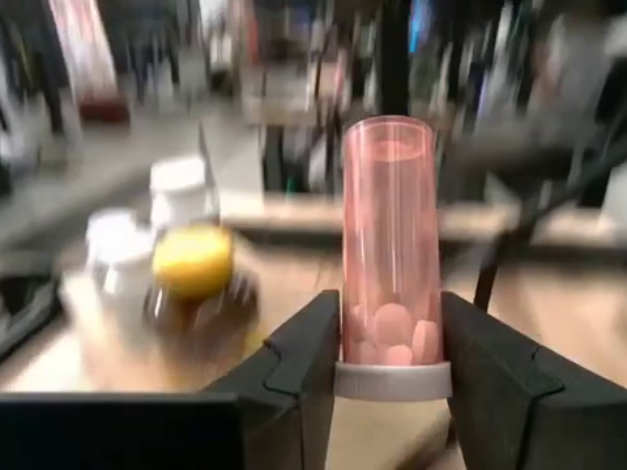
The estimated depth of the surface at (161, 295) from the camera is 271 millimeters.
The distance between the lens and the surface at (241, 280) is 279 millimeters.
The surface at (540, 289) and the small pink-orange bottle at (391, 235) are 505 millimeters apart.
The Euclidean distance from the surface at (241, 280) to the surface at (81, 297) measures 280 millimeters.
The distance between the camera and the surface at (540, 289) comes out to 513 millimeters.
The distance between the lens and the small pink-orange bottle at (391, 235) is 93 millimeters.
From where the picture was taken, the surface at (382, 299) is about 90 millimeters away.
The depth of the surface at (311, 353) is 71 millimeters.
